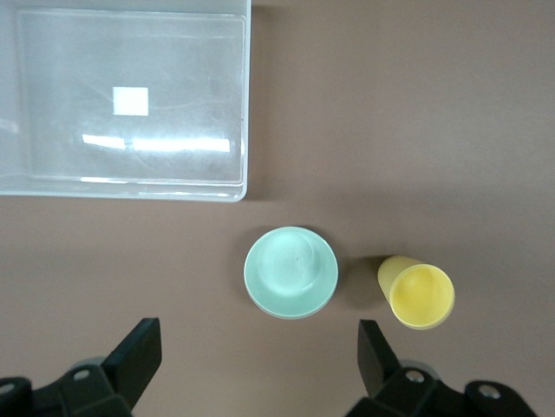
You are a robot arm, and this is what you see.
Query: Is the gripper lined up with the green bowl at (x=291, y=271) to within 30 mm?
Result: No
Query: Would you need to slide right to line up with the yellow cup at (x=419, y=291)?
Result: Yes
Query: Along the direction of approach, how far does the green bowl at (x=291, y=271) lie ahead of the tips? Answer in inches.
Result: About 11.5 in
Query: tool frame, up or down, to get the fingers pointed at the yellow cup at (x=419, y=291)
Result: Down
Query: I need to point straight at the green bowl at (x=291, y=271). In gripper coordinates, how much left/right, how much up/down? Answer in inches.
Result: Right by 1.0 in, down by 1.8 in
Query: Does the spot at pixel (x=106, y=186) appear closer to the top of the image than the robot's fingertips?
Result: Yes
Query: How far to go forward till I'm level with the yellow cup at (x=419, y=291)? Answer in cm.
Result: About 26.3 cm
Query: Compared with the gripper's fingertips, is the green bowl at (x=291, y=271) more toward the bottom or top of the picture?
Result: Top
